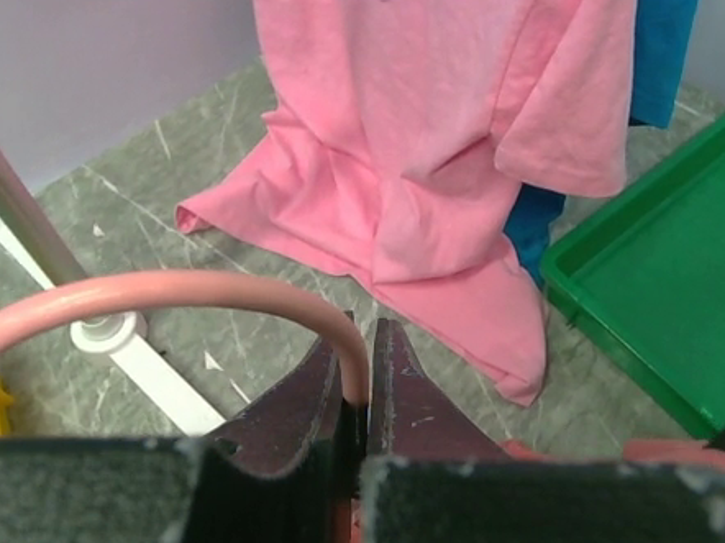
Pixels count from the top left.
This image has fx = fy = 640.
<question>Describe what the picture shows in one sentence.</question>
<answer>A gripper holds a curved pinkish tube in front of a pink garment that drapes onto a gray-green marbled floor, with a green tray to the right and a white stand or rack base to the left.</answer>
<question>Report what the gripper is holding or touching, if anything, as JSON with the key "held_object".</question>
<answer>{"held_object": "curved pinkish-orange tube or hook"}</answer>
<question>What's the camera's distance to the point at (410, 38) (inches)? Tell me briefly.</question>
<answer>About 20 inches from the camera.</answer>
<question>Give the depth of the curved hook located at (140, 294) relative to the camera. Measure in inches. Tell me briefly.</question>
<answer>It's about 3 inches away.</answer>
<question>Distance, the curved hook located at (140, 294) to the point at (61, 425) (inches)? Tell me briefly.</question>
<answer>Just about 21 inches.</answer>
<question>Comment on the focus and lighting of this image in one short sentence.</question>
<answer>The scene is evenly lit but slightly soft, with the nearest parts of the gripper blurred.</answer>
